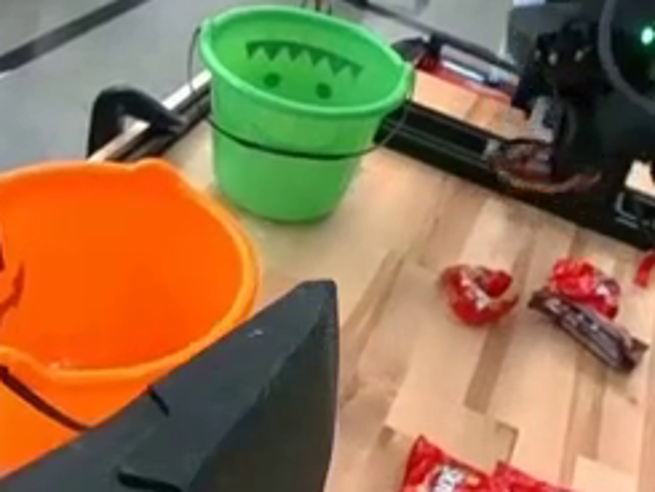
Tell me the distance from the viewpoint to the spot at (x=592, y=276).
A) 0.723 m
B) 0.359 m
A
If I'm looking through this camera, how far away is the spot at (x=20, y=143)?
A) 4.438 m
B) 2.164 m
B
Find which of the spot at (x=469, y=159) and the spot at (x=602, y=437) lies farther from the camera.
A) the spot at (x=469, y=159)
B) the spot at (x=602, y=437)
A
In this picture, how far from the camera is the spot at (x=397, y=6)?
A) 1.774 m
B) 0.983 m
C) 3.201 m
C
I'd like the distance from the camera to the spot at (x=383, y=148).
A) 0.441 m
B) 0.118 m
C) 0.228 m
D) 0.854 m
D
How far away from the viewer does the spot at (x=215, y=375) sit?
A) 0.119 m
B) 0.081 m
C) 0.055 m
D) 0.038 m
B
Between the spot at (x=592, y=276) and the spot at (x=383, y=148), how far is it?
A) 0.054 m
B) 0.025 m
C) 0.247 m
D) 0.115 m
C
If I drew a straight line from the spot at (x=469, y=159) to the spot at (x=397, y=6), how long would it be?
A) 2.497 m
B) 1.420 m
A
